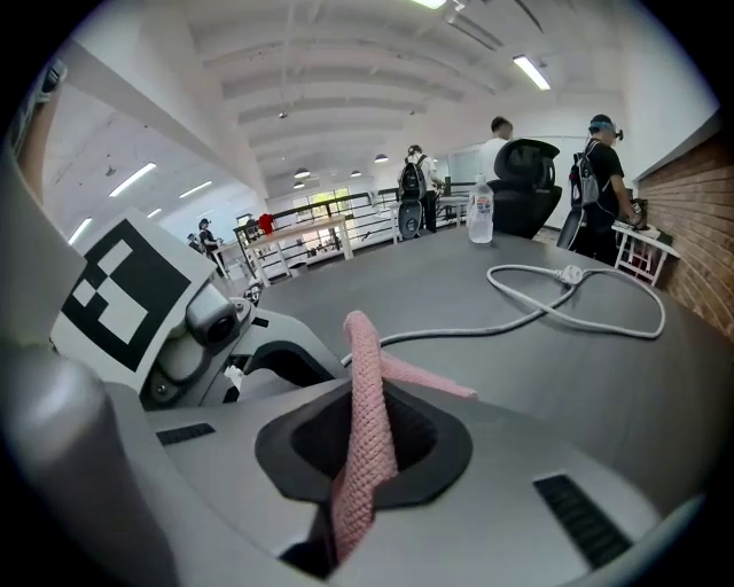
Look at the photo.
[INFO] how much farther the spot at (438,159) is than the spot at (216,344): 4.357 m
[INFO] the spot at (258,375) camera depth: 0.188 m
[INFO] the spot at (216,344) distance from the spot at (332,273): 0.368 m
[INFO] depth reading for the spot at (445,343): 0.189 m
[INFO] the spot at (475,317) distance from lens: 0.214 m
